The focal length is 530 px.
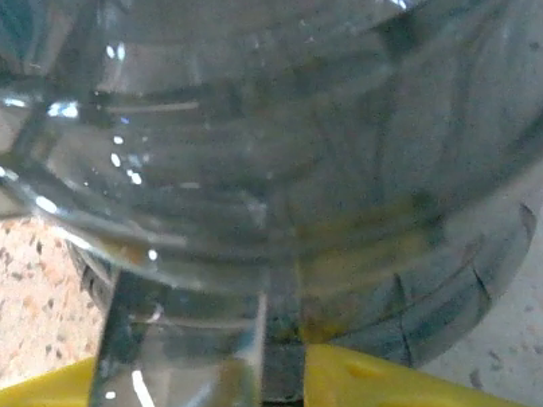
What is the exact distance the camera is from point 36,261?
0.467 ft

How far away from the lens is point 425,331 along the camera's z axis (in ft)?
0.390

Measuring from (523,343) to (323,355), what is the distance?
5.8 cm

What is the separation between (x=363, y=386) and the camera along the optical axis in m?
0.076

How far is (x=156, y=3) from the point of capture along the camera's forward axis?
6.76 inches

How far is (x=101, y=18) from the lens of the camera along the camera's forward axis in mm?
170

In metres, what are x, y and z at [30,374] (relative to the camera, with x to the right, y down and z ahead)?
(-0.062, 0.044, 0.130)

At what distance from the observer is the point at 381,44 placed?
0.155 metres

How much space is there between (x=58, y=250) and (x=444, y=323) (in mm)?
100

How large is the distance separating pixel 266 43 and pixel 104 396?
0.121 metres

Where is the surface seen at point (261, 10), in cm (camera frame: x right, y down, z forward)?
(-0.3, -6.3, 16.8)

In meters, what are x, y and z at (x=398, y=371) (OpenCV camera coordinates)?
(0.019, 0.025, 0.081)

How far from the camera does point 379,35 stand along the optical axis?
6.19 inches

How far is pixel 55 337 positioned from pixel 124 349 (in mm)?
78

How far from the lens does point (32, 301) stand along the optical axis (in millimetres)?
138

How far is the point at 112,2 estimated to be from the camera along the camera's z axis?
0.568ft

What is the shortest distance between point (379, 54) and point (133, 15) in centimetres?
8.1

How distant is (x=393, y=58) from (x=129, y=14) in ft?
0.285
